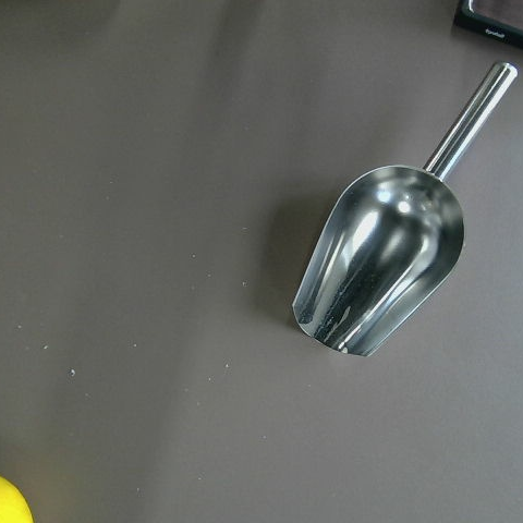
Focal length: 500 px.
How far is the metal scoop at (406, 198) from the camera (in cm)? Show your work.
Actual size ≈ 8.1 cm
Endpoints: (361, 176), (463, 227)
Size in the image = √((463 - 361)² + (227 - 176)²) = 114 px
Distance from the camera = focal length × actual size / size in the image = 500 × 8.1 / 114 = 35.5 cm
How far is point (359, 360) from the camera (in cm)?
39.1
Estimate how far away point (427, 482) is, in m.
0.39
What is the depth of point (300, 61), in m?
0.40
